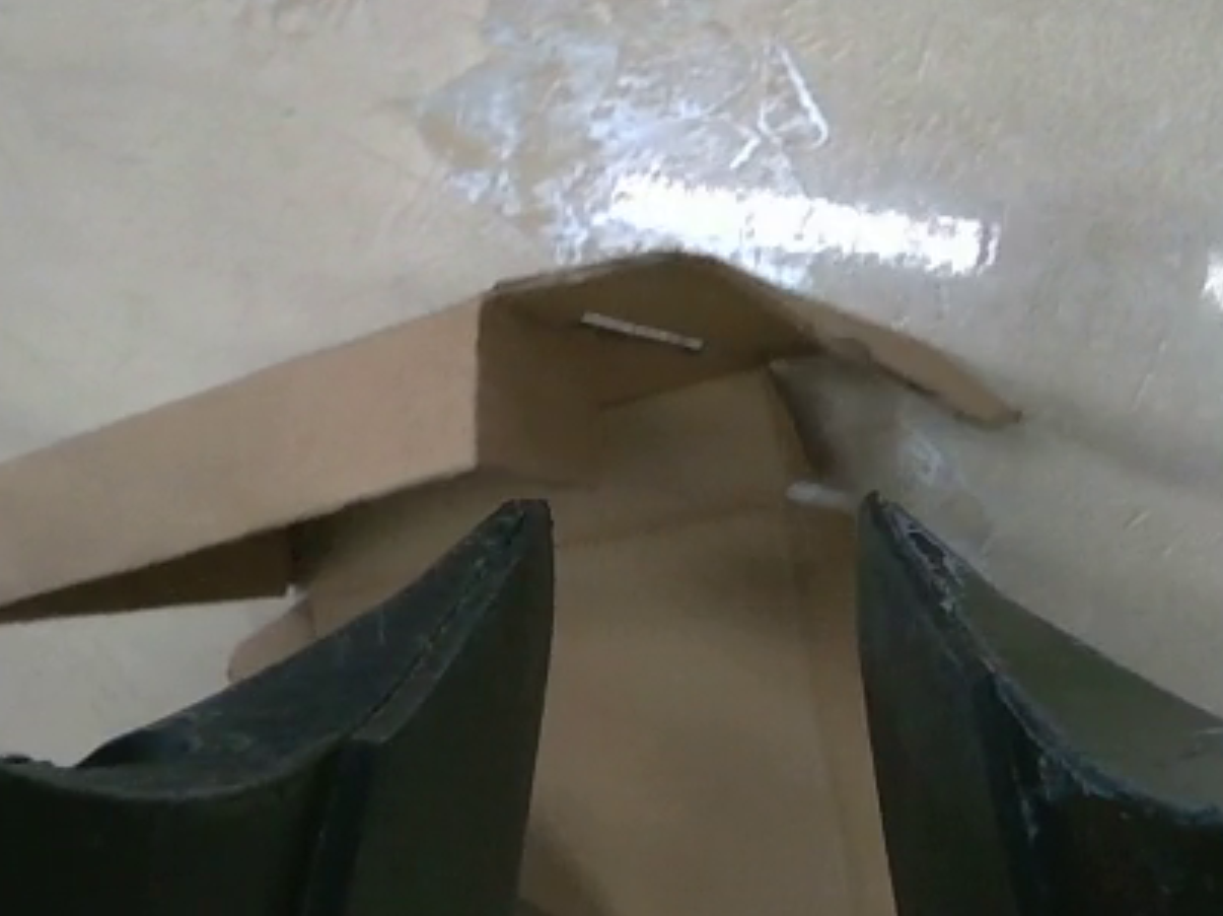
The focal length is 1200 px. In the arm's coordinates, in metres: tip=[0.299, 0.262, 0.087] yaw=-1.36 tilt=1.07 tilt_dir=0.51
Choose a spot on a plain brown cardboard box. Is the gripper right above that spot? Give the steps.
Plain brown cardboard box: at (701, 856)
Going straight down, the gripper lands at: (894, 523)
Gap right in the image ~ -0.040 m
Gap up in the image ~ -0.064 m
Image right, in the arm's axes = (cos(yaw), sin(yaw)) = (cos(-1.36), sin(-1.36)) = (0.209, -0.978)
Image up, in the arm's axes = (-sin(yaw), cos(yaw)) = (0.978, 0.209)
Move = gap right * image right + gap up * image up = -0.040 * (0.209, -0.978) + (-0.064) * (0.978, 0.209) = (-0.071, 0.026) m
New position = tip + move = (0.299, 0.262) + (-0.071, 0.026) = (0.228, 0.288) m
Distance to move = sqrt((-0.071)**2 + 0.026**2) = 0.076 m
Lined up (within 0.02 m)? 0.076 >= 0.02, so no
